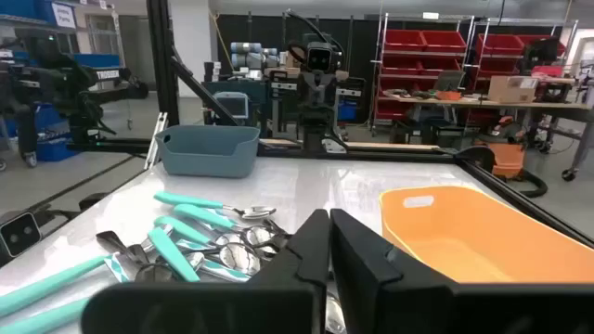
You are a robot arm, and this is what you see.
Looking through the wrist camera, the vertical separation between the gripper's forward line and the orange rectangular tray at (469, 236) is 172 millimetres down.
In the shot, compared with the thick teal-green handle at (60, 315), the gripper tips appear higher.
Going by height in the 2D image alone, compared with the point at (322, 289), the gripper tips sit higher.
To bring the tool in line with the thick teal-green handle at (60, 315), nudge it left.
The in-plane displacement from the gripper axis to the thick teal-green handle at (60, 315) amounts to 227 millimetres left and 164 millimetres down.
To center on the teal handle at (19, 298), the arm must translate left.
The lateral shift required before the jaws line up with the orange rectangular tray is 219 millimetres right.
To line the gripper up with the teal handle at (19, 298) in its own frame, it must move 162 millimetres down.
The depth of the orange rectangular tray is 403 millimetres.
